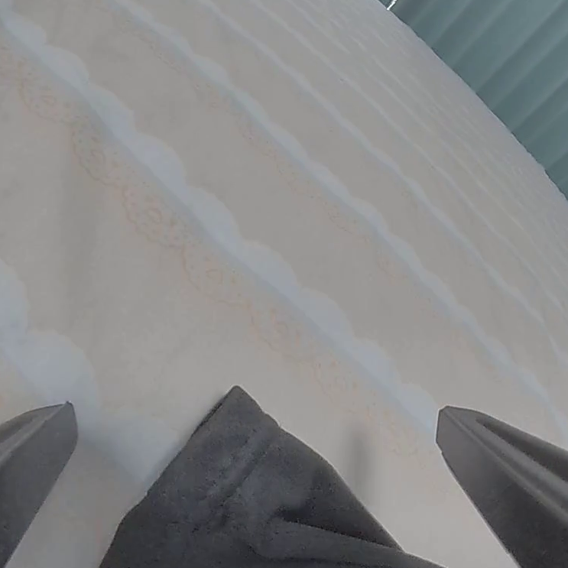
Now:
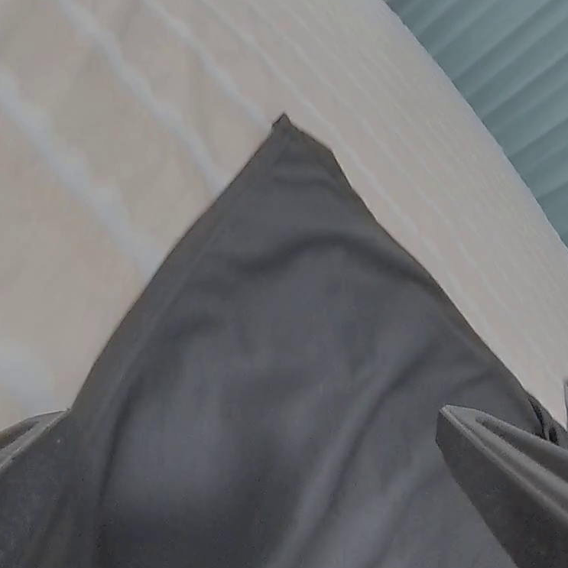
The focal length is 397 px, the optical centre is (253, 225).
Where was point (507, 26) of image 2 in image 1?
[528, 26]
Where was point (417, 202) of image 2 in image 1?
[501, 302]
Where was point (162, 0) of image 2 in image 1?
[47, 24]
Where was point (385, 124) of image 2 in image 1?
[437, 177]
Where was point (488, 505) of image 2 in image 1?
on the gripper
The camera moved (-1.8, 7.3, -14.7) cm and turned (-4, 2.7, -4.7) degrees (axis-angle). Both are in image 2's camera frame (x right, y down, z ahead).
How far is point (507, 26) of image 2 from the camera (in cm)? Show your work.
Same point in image 1: (528, 26)
Lens distortion: too large to triangulate
Depth by eye: about 117.9 cm
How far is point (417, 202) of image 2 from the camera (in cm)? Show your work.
Same point in image 1: (501, 302)
Lens distortion: too large to triangulate
Depth by eye: about 40.3 cm
